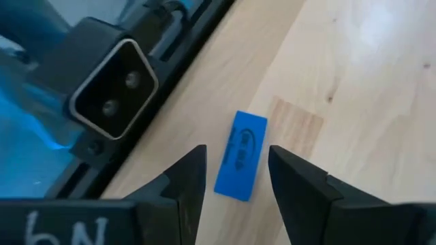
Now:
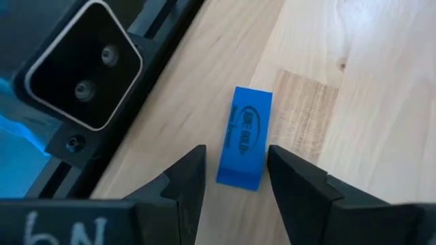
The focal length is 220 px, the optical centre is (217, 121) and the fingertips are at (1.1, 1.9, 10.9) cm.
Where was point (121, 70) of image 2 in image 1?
[139, 90]
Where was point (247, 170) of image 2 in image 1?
[241, 182]
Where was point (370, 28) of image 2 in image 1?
[357, 68]
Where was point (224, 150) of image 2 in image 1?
[222, 165]
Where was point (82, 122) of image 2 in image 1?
[105, 132]
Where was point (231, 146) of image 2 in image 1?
[228, 162]
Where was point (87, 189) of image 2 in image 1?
[101, 188]
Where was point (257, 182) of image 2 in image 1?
[249, 193]
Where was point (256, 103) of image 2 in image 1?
[253, 127]
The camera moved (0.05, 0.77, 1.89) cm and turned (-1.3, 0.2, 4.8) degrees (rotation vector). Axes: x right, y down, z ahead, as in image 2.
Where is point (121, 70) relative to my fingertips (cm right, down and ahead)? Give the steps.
Same point in image 1: (139, 90)
Lens distortion: small
Corrected for the turn = (139, 90) rotated by (1.3, -0.2, -4.8) degrees = (135, 92)
Parallax in y = 92 - 70 = 22 px
Pixels from centre = 92 - 121 = -29 px
Depth = (focal length * move down - pixels from centre * move ahead) / parallax = (220 * 0.77 - (-29) * 1.89) / 22 = (169.4 - (-54.81)) / 22 = 224.21 / 22 = 10.2 cm
Right of the camera = (x - centre x) * depth / focal length = (121 - 217) * 10.2 / 220 = -4.5 cm
Down from the camera = (y - centre y) * depth / focal length = (70 - 121) * 10.2 / 220 = -2.4 cm
From the fingertips = (right, down, depth) - fingertips = (-4.5, -2.4, 10.2) - (1.1, 1.9, 10.9) = (-5.6, -4.3, -0.7) cm
Would the fingertips close on that exact spot? no
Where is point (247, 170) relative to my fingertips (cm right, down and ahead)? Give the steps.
Same point in image 1: (241, 182)
Lens distortion: small
Corrected for the turn = (241, 182) rotated by (1.3, -0.2, -4.8) degrees = (245, 174)
Parallax in y = 174 - 170 = 4 px, too small to triangulate
Depth by eye: about 10.1 cm
Right of the camera = (x - centre x) * depth / focal length = (247 - 217) * 10.1 / 220 = 1.4 cm
Down from the camera = (y - centre y) * depth / focal length = (170 - 121) * 10.1 / 220 = 2.2 cm
From the fingertips = (right, down, depth) - fingertips = (1.4, 2.2, 10.1) - (1.1, 1.9, 10.9) = (0.3, 0.3, -0.8) cm
Would the fingertips close on that exact spot? yes
